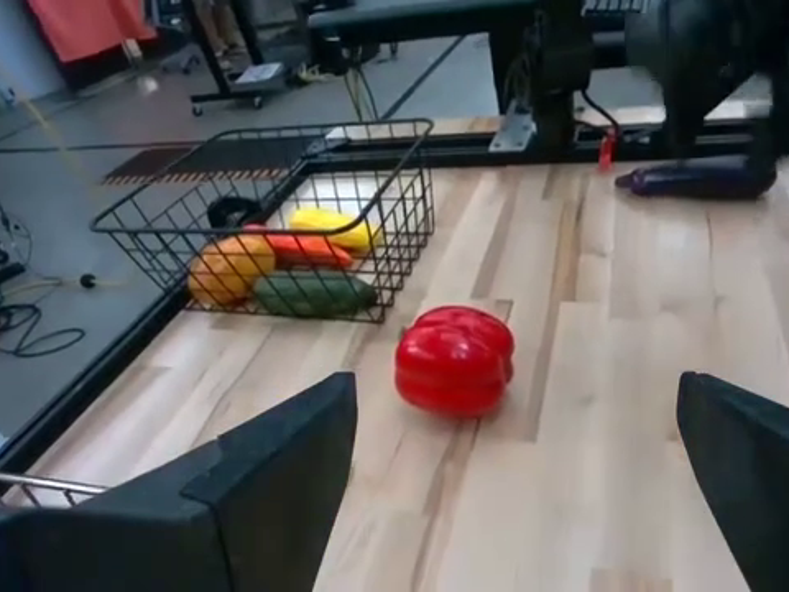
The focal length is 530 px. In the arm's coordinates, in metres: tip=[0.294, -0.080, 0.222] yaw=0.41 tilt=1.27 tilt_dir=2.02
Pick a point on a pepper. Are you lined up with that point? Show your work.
Pepper: at (454, 370)
Spot straight below the gripper: below the image
Error right in the image: about -0.042 m
Error up in the image: about 0.186 m
Image right, in the arm's axes = (cos(yaw), sin(yaw)) = (cos(0.41), sin(0.41)) = (0.917, 0.399)
Image up, in the arm's axes = (-sin(yaw), cos(yaw)) = (-0.399, 0.917)
Move = error right * image right + error up * image up = -0.042 * (0.917, 0.399) + 0.186 * (-0.399, 0.917) = (-0.113, 0.154) m
New position = tip + move = (0.294, -0.080) + (-0.113, 0.154) = (0.181, 0.074) m
Length of the move = sqrt((-0.113)^2 + 0.154^2) = 0.191 m
Lined up (within 0.02 m)? 0.191 >= 0.02, so no
